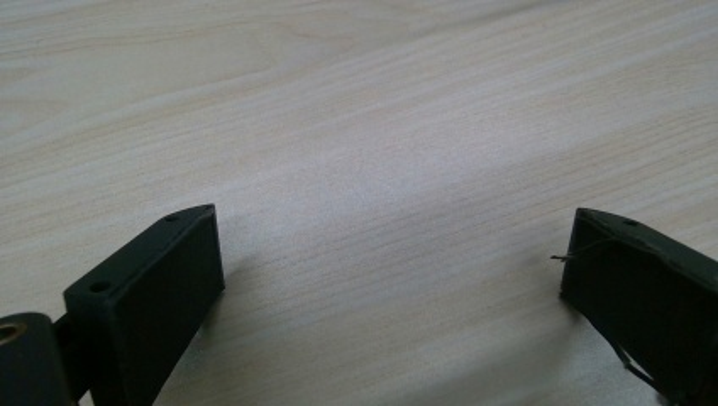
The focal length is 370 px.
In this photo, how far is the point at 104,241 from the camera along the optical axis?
10.8 cm

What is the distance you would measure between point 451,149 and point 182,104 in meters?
0.095

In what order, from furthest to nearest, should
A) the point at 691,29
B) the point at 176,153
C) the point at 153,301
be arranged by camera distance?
the point at 691,29
the point at 176,153
the point at 153,301

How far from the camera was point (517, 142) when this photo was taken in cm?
12.2

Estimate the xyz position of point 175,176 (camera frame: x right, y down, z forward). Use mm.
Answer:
(-59, -8, 117)

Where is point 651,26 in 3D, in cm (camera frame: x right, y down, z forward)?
(11.6, -7.1, 14.5)

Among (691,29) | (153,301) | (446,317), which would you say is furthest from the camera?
(691,29)

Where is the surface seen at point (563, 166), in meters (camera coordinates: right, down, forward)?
(0.066, -0.012, 0.118)

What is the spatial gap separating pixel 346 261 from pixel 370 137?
1.68 inches

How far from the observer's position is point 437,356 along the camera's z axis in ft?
0.314

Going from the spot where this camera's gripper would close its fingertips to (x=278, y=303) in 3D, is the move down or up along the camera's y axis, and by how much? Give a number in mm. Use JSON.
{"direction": "down", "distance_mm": 20}

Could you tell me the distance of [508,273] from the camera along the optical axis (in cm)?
10.4

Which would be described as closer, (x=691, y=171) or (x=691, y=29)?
(x=691, y=171)

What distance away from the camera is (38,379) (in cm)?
4.8

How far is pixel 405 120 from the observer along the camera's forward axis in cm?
12.6

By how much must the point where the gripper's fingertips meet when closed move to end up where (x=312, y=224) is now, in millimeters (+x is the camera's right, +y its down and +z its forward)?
(-24, -1, -3)

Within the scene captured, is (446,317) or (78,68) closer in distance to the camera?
(446,317)

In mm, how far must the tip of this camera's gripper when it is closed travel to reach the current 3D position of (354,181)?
18

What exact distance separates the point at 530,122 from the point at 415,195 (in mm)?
49

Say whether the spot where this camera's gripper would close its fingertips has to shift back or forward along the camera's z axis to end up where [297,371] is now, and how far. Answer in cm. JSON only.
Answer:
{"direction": "back", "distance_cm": 1.9}

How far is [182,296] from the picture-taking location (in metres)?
0.073

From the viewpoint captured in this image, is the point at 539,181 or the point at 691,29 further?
the point at 691,29

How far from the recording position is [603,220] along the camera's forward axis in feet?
0.262

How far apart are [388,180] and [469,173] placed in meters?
0.026

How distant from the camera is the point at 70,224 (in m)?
0.110

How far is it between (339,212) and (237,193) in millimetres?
32

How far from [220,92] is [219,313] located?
0.255ft
